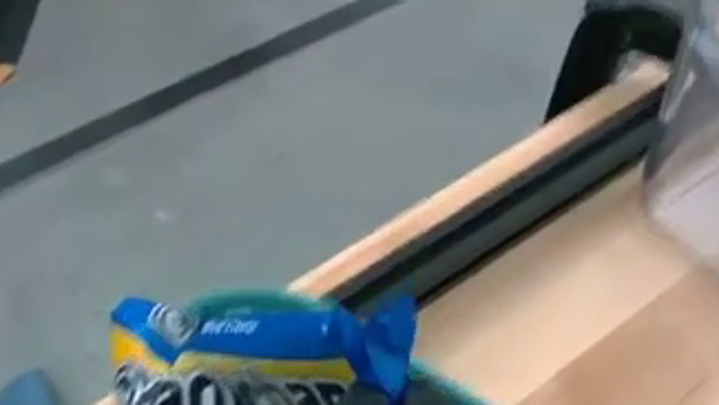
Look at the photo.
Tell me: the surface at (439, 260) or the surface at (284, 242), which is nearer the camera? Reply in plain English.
Looking at the surface at (439, 260) and the surface at (284, 242), the camera sits closer to the surface at (439, 260).
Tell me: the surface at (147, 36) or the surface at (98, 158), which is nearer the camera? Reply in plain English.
Looking at the surface at (147, 36) and the surface at (98, 158), the camera sits closer to the surface at (98, 158).
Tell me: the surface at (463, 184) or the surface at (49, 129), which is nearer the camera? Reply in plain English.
Looking at the surface at (463, 184) and the surface at (49, 129), the camera sits closer to the surface at (463, 184).
